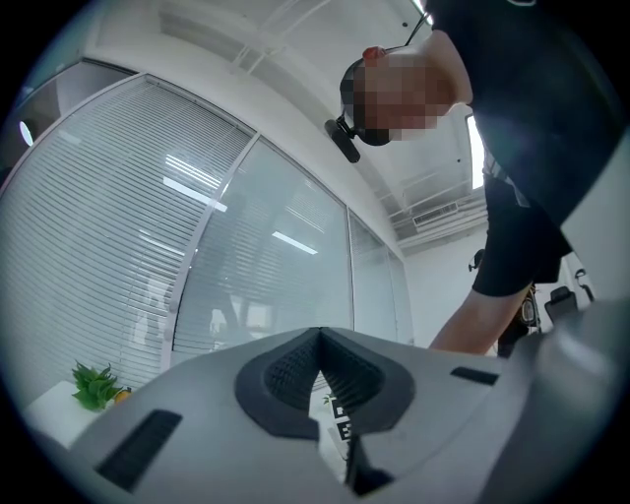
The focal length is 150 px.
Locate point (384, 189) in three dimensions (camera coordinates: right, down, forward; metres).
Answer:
(1.412, -1.291, 2.779)

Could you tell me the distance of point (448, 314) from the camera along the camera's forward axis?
2.076m

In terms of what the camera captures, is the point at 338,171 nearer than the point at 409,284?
Yes

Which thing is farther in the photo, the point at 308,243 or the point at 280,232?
the point at 308,243

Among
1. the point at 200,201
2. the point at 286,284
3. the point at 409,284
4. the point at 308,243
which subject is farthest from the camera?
the point at 409,284

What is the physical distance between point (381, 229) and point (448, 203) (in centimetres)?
157.2

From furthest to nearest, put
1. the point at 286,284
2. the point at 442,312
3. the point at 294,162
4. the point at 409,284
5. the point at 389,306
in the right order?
the point at 409,284 → the point at 442,312 → the point at 389,306 → the point at 294,162 → the point at 286,284

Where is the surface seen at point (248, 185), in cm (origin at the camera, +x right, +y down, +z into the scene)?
(-37.3, -36.8, 74.1)

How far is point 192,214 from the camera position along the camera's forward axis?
0.493m

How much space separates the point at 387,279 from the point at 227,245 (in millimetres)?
1927

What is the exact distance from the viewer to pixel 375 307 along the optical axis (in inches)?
55.26

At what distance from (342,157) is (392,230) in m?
1.910

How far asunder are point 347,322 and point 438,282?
2.583 m

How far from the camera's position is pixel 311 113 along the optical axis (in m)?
1.643

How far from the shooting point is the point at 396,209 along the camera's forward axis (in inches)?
126.55

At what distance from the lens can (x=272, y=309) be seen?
0.651m

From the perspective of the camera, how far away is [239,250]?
0.617 meters

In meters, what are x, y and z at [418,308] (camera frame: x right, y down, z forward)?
(1.993, 1.104, 2.442)

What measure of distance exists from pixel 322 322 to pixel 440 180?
342.7cm

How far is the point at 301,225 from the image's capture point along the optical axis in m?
0.973

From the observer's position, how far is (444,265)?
2.448 metres

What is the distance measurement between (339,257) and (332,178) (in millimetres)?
939

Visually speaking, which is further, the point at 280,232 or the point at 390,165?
the point at 390,165
